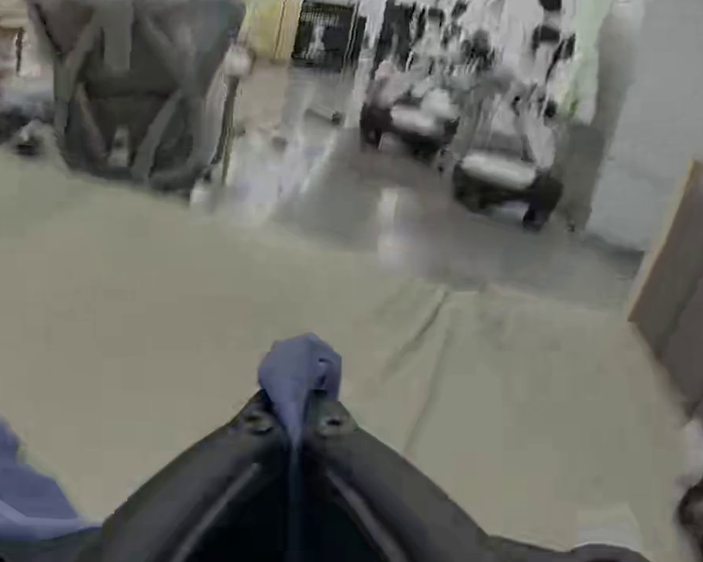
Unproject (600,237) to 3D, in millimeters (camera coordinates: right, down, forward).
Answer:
(1705, -233, 2756)

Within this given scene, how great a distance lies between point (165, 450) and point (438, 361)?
0.405 metres

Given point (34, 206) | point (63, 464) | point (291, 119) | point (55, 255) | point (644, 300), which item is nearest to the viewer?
point (63, 464)

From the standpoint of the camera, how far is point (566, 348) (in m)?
0.762

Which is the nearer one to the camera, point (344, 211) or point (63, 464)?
point (63, 464)

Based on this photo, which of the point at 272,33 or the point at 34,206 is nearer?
the point at 34,206

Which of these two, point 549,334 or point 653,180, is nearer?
point 549,334

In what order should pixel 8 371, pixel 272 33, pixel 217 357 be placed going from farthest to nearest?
pixel 272 33 > pixel 217 357 > pixel 8 371

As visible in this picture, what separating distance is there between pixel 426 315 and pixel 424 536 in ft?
2.318

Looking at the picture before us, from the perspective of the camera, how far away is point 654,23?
201.4 cm

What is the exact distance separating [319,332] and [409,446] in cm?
22.4

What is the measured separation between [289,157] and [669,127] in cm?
257.6

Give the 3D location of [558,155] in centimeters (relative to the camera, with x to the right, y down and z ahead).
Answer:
(156.9, -87.6, 302.9)

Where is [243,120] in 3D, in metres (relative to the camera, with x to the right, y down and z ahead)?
(-0.895, -1.326, 3.446)

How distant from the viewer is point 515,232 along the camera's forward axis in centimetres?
262.7

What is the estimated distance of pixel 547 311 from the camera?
86.3cm

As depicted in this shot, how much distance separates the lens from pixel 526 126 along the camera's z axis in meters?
2.600

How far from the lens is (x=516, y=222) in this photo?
2.751 meters

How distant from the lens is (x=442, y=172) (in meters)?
3.399

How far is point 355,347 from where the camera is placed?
0.650 m

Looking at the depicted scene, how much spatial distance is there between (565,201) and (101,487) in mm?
3429

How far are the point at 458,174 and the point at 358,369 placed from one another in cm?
241.6

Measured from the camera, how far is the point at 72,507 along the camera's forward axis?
0.328 metres
